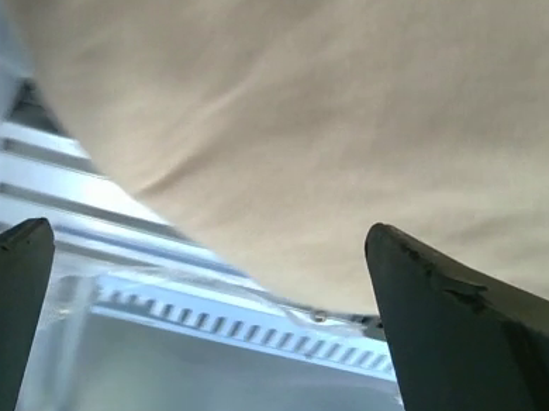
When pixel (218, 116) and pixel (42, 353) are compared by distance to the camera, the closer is pixel (218, 116).
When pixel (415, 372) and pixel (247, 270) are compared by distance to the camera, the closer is pixel (415, 372).
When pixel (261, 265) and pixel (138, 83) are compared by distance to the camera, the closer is pixel (138, 83).
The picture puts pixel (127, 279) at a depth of 31.3 cm.
